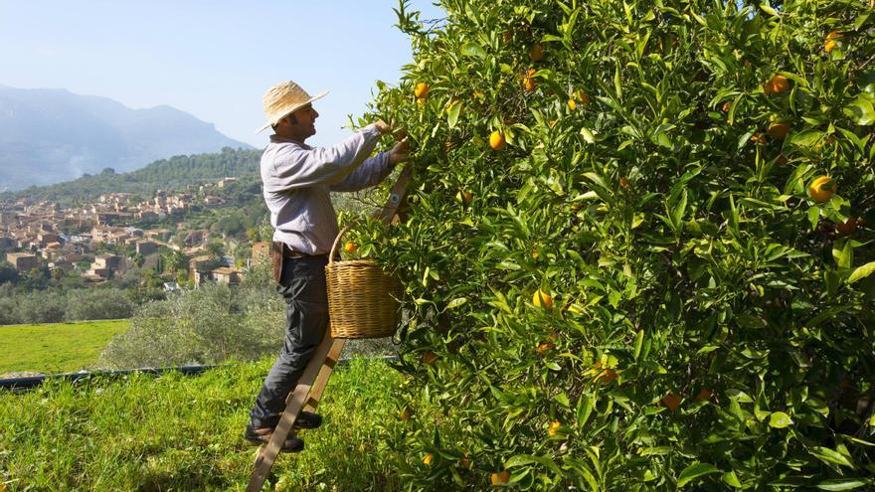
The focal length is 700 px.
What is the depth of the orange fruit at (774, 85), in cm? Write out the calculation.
Opposite edges: (763, 85), (789, 85)
Real size ≈ 7.2 cm
Apparent size = 789 − 763 = 26 px
Distance = focal length × real size ÷ apparent size = 700 × 7.2 ÷ 26 = 193.8 cm
